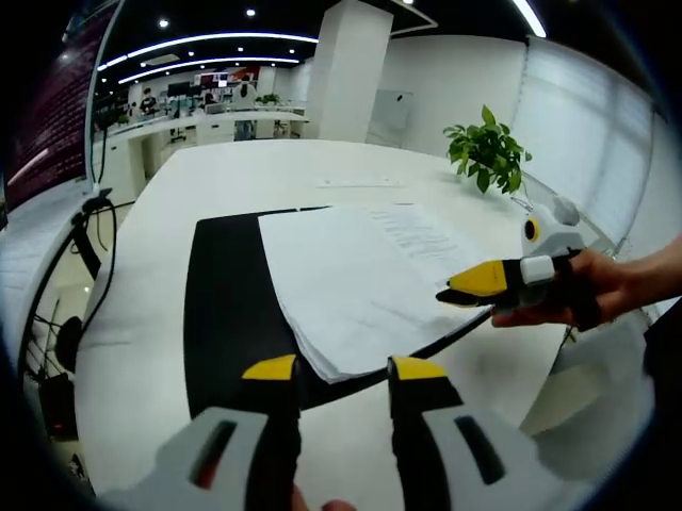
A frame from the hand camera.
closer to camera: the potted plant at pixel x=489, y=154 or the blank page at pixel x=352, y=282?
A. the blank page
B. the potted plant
A
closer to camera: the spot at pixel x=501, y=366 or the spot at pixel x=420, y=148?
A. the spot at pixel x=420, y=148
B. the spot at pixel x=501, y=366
B
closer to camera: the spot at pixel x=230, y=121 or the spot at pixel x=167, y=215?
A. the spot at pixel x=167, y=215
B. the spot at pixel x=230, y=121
A
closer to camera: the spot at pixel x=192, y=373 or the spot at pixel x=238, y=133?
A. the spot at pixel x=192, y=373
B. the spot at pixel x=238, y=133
A
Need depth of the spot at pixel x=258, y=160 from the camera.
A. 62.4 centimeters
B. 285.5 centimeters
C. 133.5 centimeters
A
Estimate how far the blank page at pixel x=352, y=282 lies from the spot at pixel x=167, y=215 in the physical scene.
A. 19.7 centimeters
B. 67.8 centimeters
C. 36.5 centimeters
C
